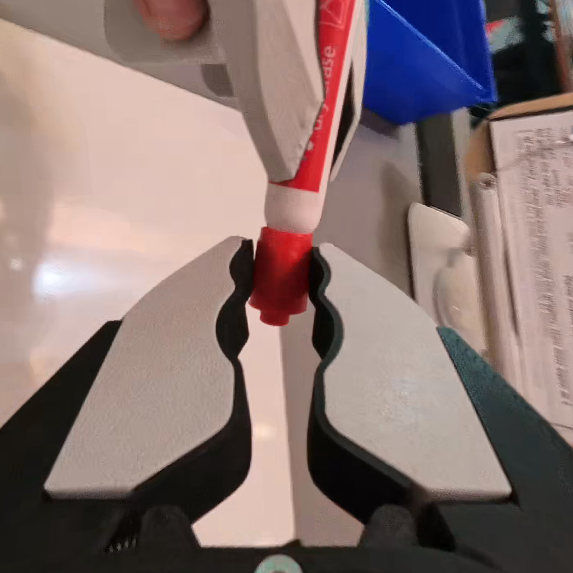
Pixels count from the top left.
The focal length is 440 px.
Prompt: If you stretched a string from the point at (188, 474) straight to the point at (5, 500), how long would it be? Use inches.
Response: 1.0 inches

Prompt: camera to the point at (356, 417) distance pls
Use inches.
Response: 3.0 inches

Prompt: How much is the distance from the point at (356, 417) to the point at (549, 55)? Use inches.
Response: 86.7 inches

